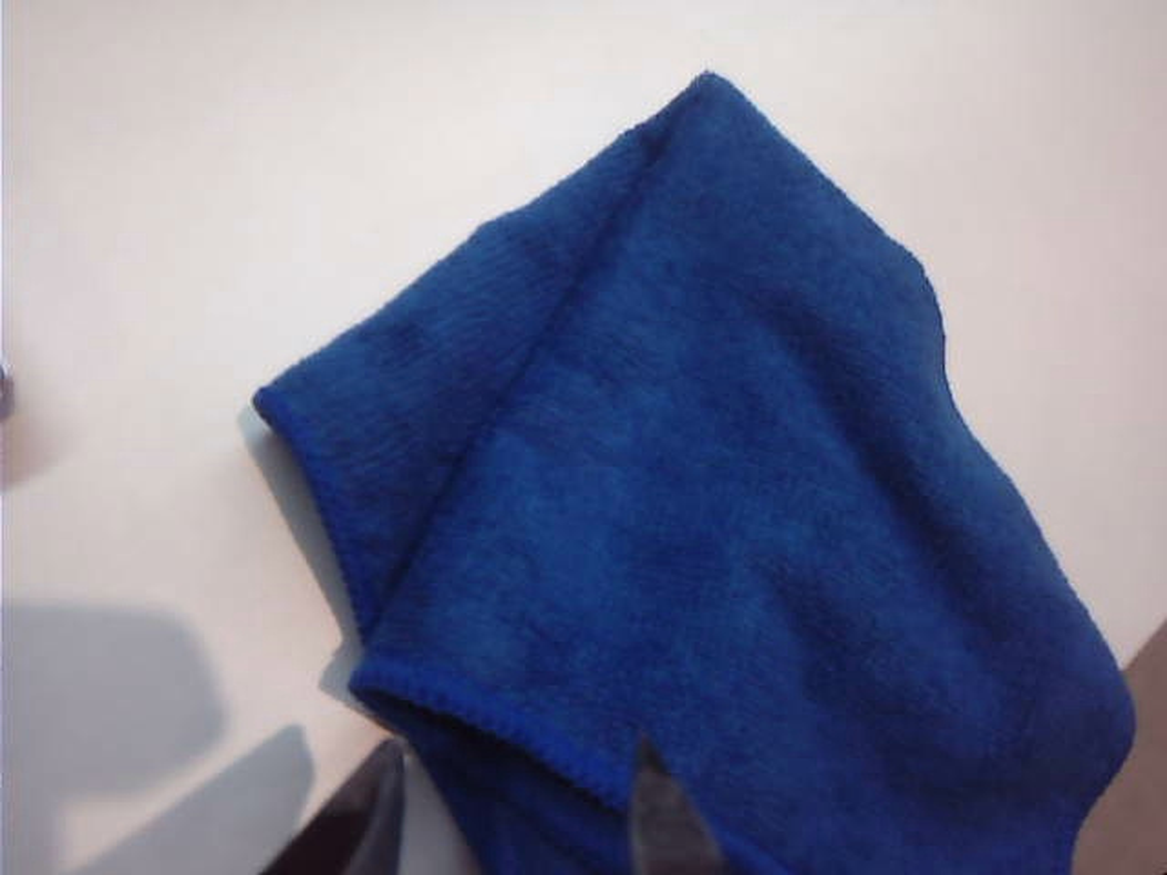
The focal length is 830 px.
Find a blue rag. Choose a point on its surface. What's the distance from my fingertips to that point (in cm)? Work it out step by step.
Where the fingertips would meet: at (518, 771), depth ≈ 9.5 cm
Blue rag: at (650, 474), depth ≈ 16.2 cm
Forward = object depth - fingertip depth = 16.2 - 9.5 = 6.7 cm
Right of the fingertips ≈ 1.9 cm
Down from the fingertips ≈ -3.1 cm
Total distance = √(forward² + right² + down²) = √(6.7² + 1.9² + (-3.1)²) = 7.6 cm
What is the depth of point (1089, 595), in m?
0.217
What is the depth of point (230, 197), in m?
0.167
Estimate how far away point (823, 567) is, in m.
0.161
